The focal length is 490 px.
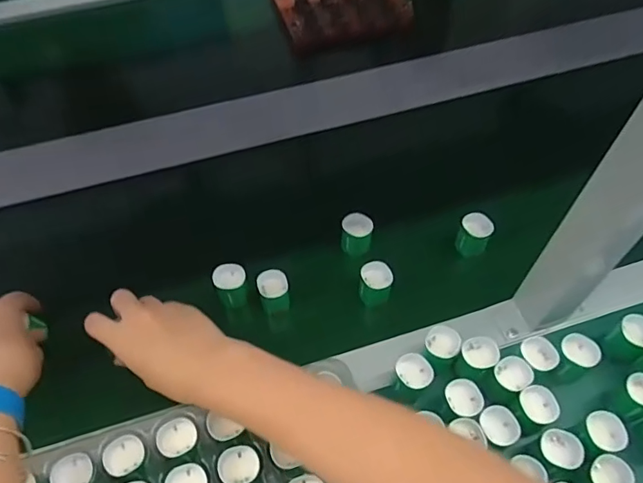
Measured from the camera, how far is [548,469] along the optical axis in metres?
0.349

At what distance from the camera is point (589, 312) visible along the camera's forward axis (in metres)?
0.772

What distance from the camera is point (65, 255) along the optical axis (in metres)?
0.791

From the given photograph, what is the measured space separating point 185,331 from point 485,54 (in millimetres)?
598

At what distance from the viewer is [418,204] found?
711mm

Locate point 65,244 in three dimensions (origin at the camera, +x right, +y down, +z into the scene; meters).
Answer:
(-0.414, 0.008, 0.790)

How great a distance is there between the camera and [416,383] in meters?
0.388

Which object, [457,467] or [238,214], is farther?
[238,214]

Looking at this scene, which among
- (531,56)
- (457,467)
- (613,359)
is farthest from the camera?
(531,56)

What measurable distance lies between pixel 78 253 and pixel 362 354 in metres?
0.572

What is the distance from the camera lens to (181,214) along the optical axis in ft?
2.732

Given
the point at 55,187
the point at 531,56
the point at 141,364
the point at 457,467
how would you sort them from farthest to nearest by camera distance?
the point at 55,187 > the point at 531,56 > the point at 141,364 > the point at 457,467

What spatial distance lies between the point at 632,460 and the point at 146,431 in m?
0.392

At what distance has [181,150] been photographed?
2.720 feet

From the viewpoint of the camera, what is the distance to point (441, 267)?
0.688 metres

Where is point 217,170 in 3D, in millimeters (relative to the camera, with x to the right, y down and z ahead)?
(-171, -111, 822)

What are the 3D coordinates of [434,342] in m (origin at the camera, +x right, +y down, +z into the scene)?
(0.096, 0.088, 0.418)

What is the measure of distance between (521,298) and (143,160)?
61.8 centimetres

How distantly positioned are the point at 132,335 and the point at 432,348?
24.4 cm

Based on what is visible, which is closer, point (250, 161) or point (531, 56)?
point (531, 56)

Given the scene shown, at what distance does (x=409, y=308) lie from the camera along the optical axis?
28.51 inches

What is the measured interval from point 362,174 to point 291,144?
0.411ft

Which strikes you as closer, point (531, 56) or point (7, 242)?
point (531, 56)
